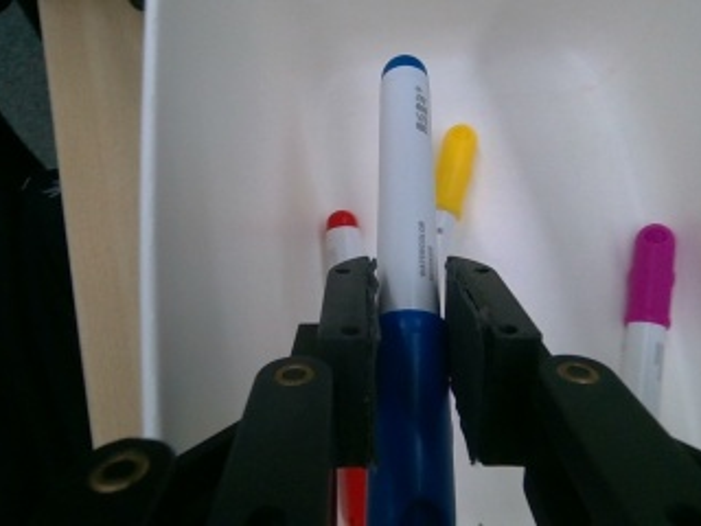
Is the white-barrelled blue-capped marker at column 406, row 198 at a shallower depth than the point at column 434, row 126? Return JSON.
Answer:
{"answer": true}
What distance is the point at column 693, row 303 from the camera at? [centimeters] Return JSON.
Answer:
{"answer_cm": 19.6}
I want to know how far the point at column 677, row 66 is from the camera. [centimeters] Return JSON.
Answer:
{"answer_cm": 19.5}
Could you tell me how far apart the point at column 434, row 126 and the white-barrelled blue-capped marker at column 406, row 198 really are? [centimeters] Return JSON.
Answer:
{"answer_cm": 13.1}
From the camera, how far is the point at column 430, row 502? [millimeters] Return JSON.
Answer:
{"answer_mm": 80}
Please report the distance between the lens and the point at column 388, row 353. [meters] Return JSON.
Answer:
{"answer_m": 0.093}
